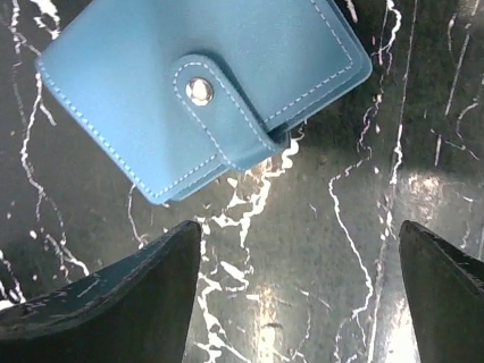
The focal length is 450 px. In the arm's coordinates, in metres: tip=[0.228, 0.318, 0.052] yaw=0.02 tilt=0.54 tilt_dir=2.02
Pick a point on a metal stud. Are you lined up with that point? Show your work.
Metal stud: pixel (200, 91)
Where the gripper would land: (326, 189)
Gap right in the image: about -0.040 m
Gap up in the image: about 0.045 m
Image right, in the arm's axes = (cos(yaw), sin(yaw)) = (cos(0.02), sin(0.02)) = (1.000, 0.020)
Image up, in the arm's axes = (-sin(yaw), cos(yaw)) = (-0.020, 1.000)
Move = gap right * image right + gap up * image up = -0.040 * (1.000, 0.020) + 0.045 * (-0.020, 1.000) = (-0.041, 0.044) m
Goal = tip + move = (0.228, 0.318) + (-0.041, 0.044) = (0.187, 0.362) m
Distance to move = sqrt((-0.041)^2 + 0.044^2) = 0.060 m
Lined up (within 0.02 m)? 0.060 >= 0.02, so no
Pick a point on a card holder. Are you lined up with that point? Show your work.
Card holder: pixel (217, 42)
Where the gripper would land: (326, 189)
Gap right in the image: about -0.033 m
Gap up in the image: about 0.061 m
Image right, in the arm's axes = (cos(yaw), sin(yaw)) = (cos(0.02), sin(0.02)) = (1.000, 0.020)
Image up, in the arm's axes = (-sin(yaw), cos(yaw)) = (-0.020, 1.000)
Move = gap right * image right + gap up * image up = -0.033 * (1.000, 0.020) + 0.061 * (-0.020, 1.000) = (-0.034, 0.060) m
Goal = tip + move = (0.228, 0.318) + (-0.034, 0.060) = (0.194, 0.378) m
Distance to move = sqrt((-0.034)^2 + 0.060^2) = 0.069 m
Lined up (within 0.02 m)? 0.069 >= 0.02, so no
